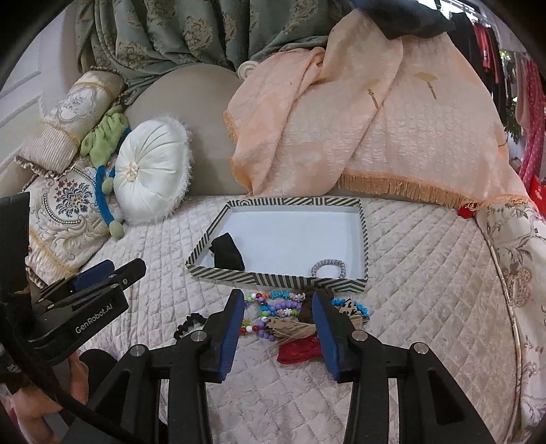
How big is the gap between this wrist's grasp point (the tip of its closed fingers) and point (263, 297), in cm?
19.6

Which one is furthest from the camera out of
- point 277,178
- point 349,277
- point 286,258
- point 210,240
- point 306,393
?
point 277,178

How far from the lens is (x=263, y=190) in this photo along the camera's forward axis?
59.3 centimetres

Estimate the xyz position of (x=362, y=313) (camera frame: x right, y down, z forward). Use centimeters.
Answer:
(12.7, 10.2, 27.2)

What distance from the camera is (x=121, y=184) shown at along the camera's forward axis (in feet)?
1.954

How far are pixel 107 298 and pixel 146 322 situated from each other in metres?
0.283

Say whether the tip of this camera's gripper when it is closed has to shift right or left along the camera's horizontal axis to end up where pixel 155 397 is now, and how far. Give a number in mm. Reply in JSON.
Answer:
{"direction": "left", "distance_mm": 45}

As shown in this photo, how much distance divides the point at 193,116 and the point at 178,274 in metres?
0.509

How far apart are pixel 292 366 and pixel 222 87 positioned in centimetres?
73.4

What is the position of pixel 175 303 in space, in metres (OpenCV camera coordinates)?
(-0.186, 0.114, 0.352)

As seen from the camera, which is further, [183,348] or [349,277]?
[349,277]

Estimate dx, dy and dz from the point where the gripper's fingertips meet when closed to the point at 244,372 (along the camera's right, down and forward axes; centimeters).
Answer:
(-4.2, 13.6, 11.1)

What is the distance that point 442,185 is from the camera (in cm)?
39.7

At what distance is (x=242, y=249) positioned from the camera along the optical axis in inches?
16.95

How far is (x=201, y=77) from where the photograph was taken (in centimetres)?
52.4

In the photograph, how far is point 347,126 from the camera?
0.404 meters

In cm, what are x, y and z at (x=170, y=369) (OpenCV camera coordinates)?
(-4.0, 4.9, 6.3)

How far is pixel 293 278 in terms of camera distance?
1.037 feet

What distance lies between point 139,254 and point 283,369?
0.482 metres

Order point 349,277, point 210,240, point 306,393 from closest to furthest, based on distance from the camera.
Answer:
point 306,393, point 349,277, point 210,240

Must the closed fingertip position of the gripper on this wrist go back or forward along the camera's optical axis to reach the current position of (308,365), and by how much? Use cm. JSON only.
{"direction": "forward", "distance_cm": 10.6}

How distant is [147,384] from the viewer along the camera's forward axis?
5.3 cm

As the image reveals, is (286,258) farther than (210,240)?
No

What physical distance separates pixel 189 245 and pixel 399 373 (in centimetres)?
50.4

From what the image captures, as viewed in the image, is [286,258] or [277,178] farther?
[277,178]

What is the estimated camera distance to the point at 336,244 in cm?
39.6

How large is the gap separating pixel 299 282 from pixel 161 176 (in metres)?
0.510
